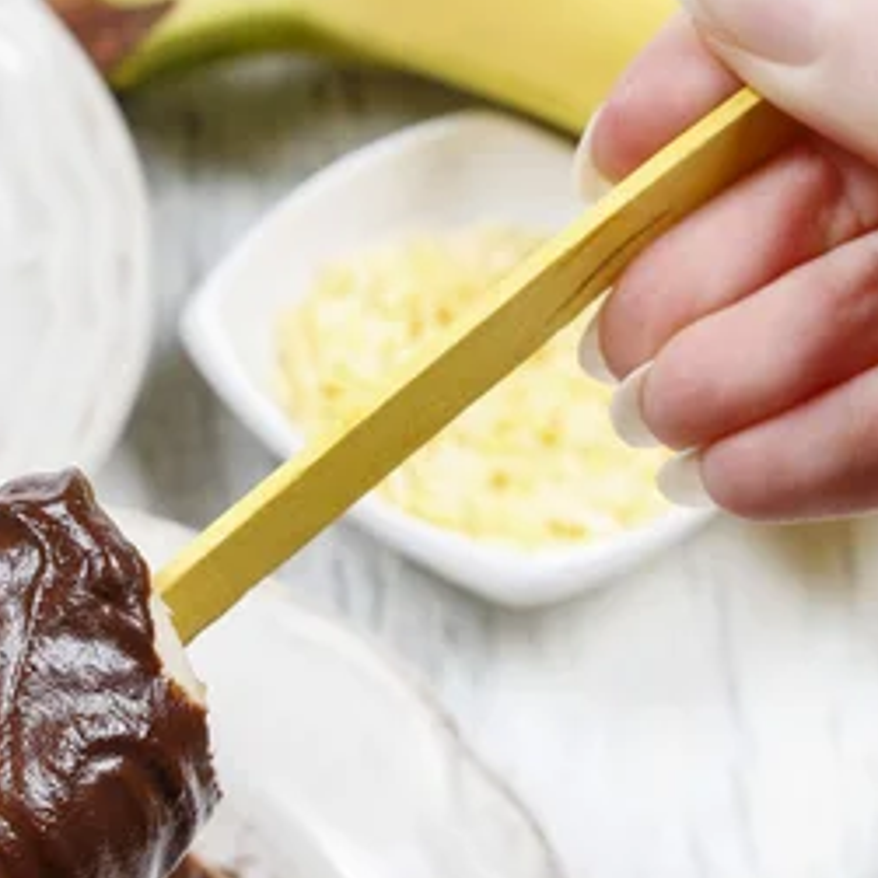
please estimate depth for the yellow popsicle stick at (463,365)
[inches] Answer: Its depth is about 12.6 in.
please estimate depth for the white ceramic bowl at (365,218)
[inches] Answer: Its depth is about 18.2 in.
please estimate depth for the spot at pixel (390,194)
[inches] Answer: Its depth is about 18.3 in.
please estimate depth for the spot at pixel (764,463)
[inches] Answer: Its depth is about 14.3 in.
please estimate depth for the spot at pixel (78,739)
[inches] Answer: Its depth is about 12.0 in.
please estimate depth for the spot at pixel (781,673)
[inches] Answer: Its depth is about 17.4 in.
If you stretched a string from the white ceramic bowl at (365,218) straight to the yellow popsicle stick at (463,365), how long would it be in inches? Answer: It comes to 5.8 in.
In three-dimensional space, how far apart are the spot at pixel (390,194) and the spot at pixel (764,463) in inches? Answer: They're about 4.6 in apart.
